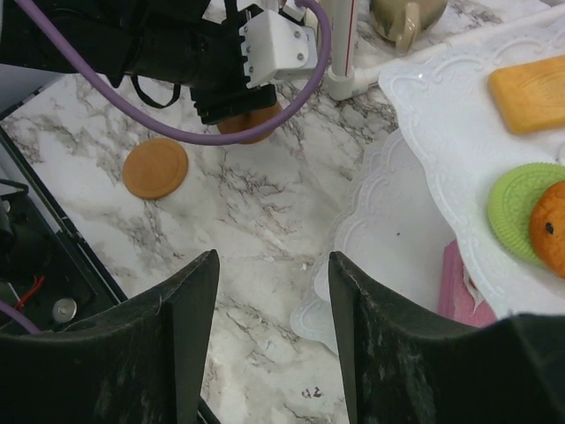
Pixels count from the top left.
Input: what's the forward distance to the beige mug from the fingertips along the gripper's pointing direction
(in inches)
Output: 15.6 in.
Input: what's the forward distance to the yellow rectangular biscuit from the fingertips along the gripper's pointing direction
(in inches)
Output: 2.5 in.
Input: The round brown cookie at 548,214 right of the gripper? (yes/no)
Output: Yes.
